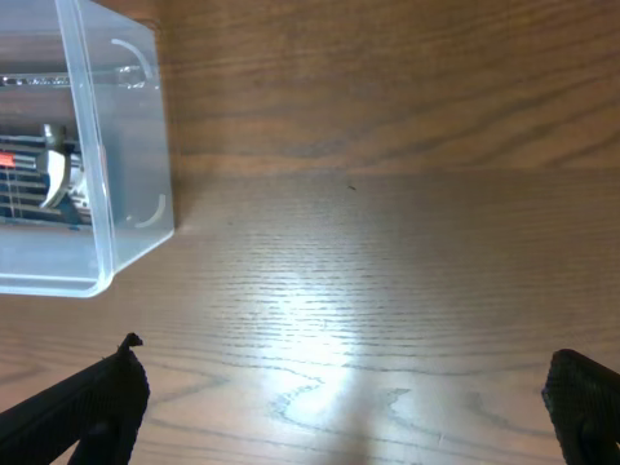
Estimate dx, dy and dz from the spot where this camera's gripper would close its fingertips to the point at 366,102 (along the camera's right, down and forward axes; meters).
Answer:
(0.033, -0.126, 0.197)

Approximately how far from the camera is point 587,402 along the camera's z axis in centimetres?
7.4

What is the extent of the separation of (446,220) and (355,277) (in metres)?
0.08

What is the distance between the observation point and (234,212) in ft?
1.11

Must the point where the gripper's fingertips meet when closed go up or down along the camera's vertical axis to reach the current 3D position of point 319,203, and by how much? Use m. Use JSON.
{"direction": "up", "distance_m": 0.057}

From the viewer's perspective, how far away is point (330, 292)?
33.8 centimetres

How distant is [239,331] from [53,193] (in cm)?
18.8

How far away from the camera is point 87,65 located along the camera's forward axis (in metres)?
0.25

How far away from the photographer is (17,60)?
1.142 feet

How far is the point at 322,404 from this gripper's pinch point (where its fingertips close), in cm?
29.7

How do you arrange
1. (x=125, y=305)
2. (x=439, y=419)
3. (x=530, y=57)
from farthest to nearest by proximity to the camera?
(x=125, y=305)
(x=439, y=419)
(x=530, y=57)

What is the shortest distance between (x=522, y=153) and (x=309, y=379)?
0.25 metres

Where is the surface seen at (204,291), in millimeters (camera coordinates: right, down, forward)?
(-89, 50, 365)

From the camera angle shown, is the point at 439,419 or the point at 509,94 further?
the point at 439,419

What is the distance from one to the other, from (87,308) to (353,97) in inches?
12.05

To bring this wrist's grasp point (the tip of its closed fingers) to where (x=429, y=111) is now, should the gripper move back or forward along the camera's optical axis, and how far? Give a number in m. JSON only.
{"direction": "forward", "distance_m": 0.188}

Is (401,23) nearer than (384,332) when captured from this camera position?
Yes

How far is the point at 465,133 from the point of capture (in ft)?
0.92

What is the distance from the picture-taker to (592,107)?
0.844ft

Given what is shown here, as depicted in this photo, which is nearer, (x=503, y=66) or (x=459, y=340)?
(x=503, y=66)

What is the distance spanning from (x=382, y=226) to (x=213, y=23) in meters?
0.19

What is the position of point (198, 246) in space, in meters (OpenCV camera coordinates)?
(-0.092, 0.011, 0.355)

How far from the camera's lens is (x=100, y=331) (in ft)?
1.33

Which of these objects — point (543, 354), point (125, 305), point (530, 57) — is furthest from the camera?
point (125, 305)

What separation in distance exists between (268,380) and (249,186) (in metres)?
0.17

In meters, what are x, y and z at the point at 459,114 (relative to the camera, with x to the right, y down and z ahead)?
(0.102, -0.081, 0.279)

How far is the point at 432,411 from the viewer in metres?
0.34
